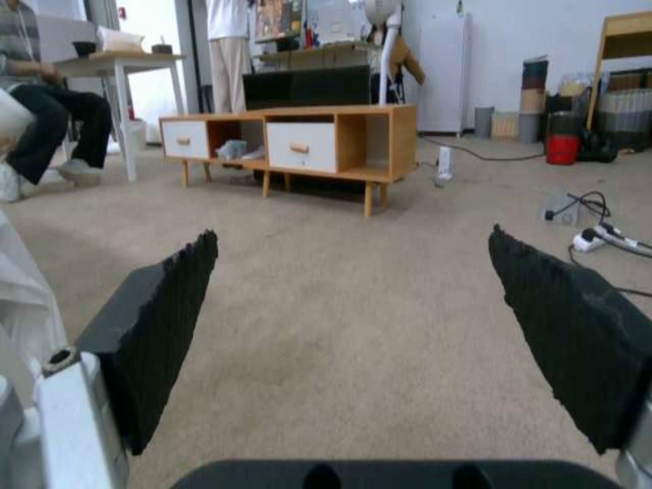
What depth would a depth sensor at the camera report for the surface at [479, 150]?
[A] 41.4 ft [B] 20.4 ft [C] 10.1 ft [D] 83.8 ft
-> [C]
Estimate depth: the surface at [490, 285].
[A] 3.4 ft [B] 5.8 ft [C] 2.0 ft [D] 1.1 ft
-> [A]
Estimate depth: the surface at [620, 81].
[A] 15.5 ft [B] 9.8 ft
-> [B]
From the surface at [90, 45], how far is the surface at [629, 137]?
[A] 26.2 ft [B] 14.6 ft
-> [B]
